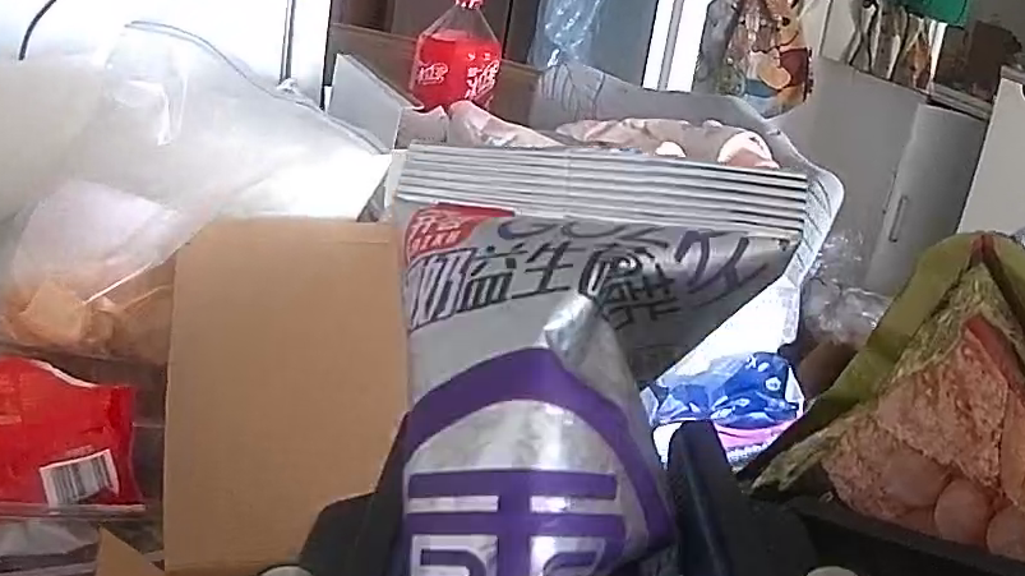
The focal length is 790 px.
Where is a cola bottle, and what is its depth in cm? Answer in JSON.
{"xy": [452, 51], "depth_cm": 78.8}
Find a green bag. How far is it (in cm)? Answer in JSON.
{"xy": [950, 415], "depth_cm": 12.3}
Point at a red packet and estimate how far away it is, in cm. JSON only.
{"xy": [3, 456], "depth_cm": 30.9}
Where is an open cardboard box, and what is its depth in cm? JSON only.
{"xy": [280, 377], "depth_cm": 36.3}
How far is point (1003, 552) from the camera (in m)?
0.112
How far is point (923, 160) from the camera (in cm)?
191.3
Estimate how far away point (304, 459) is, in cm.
32.3
